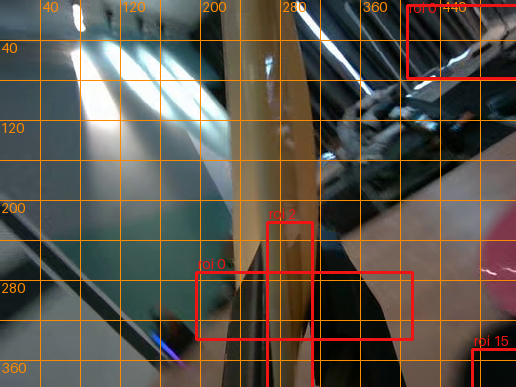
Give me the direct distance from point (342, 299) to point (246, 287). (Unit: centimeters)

2.1

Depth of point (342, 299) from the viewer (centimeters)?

7.0

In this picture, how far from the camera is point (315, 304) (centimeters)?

7.5

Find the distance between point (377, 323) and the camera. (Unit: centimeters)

6.8

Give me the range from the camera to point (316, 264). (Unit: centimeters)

7.9

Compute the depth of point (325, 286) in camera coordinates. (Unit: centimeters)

7.3

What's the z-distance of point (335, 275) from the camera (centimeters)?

7.5

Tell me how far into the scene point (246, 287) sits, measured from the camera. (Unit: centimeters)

7.4

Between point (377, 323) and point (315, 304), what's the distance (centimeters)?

1.3

